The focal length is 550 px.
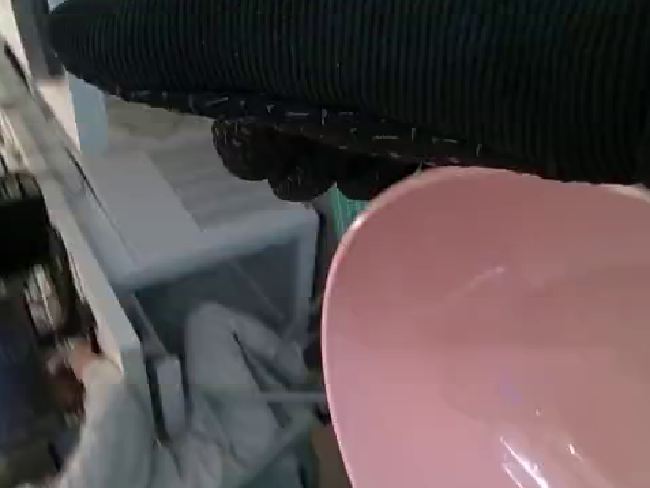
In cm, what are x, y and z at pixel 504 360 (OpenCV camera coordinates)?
(5.1, 3.3, 15.8)

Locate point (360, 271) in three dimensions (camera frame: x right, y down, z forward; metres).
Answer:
(0.009, 0.007, 0.139)

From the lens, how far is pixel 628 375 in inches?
5.43

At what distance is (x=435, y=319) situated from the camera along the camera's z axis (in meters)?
0.154

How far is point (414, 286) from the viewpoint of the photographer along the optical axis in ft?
0.475

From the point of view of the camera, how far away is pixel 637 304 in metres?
0.126

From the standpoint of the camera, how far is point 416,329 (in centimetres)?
15.5

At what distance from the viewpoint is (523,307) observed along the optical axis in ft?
0.480

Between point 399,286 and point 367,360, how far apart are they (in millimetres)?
27

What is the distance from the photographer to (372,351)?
157mm

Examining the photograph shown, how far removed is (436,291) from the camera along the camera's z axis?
0.146m

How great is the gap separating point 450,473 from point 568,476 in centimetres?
3.3

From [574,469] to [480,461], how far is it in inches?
1.01

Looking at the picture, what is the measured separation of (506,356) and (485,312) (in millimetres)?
17
